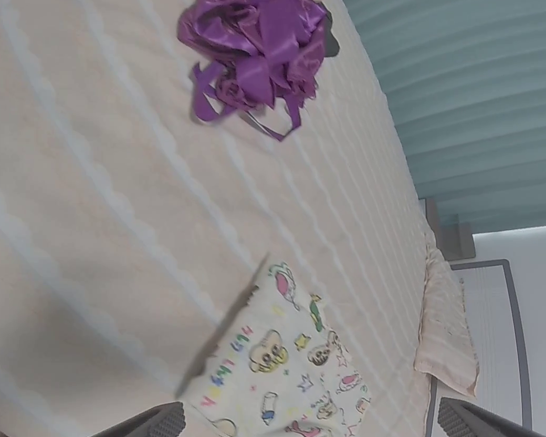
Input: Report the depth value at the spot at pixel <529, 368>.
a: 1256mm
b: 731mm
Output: b
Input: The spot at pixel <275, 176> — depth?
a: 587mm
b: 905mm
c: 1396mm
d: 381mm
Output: d
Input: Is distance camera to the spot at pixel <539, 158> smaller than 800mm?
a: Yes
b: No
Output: b
